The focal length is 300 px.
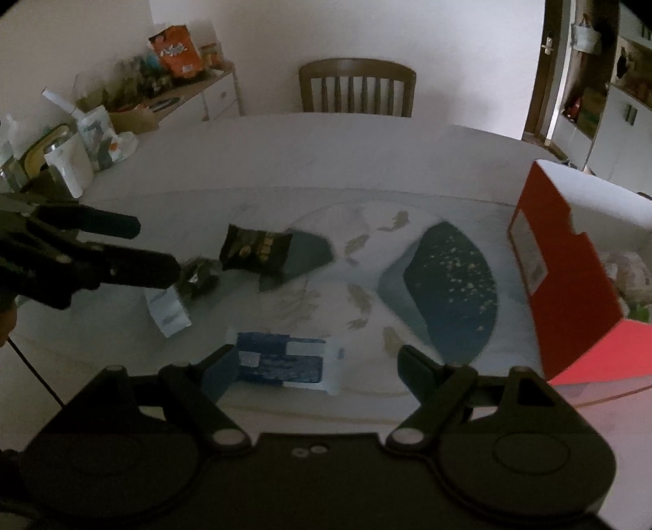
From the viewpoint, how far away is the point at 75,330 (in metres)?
0.270

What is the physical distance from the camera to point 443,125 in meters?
0.544

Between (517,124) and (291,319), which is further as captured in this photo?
(517,124)

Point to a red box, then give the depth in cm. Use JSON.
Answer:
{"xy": [571, 285], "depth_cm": 19.1}

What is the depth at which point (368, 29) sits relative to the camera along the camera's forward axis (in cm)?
84.9

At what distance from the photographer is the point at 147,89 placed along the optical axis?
0.831 m

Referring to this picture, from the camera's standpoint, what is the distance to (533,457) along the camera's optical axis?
3.9 centimetres

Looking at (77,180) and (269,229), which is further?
(77,180)

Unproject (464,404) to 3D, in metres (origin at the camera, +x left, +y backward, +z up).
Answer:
(-0.039, -0.070, -0.033)

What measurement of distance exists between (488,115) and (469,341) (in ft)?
4.078

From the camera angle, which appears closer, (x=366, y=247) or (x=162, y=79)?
(x=366, y=247)

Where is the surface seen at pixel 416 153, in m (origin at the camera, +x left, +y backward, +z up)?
(-0.160, -0.459, 0.210)

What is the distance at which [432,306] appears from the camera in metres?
0.271

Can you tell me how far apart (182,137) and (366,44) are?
0.829m

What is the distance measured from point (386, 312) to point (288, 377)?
10.7 cm

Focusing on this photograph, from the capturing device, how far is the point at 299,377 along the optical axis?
0.220 m

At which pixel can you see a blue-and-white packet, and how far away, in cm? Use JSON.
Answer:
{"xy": [281, 363], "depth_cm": 22.8}

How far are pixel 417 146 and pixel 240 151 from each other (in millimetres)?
310

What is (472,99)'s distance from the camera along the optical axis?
99.2cm
